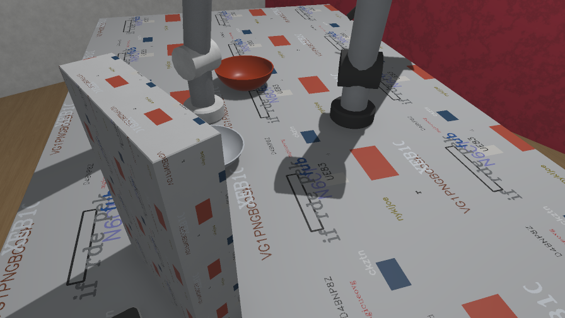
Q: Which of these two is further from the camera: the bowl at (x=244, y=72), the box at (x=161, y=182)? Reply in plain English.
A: The farther one is the bowl.
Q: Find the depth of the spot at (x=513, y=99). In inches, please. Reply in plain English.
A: Estimated at 91.5 inches.
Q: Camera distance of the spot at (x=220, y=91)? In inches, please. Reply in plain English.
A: I'd say 35.7 inches.
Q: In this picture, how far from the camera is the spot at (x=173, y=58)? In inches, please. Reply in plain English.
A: It's about 27.9 inches away.
